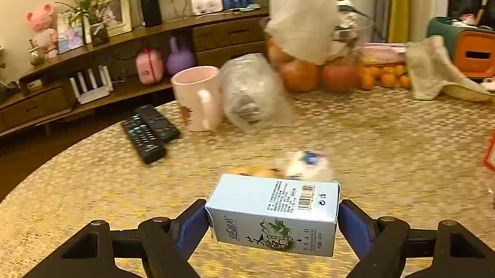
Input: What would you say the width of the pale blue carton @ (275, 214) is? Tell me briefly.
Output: 3.8 cm wide.
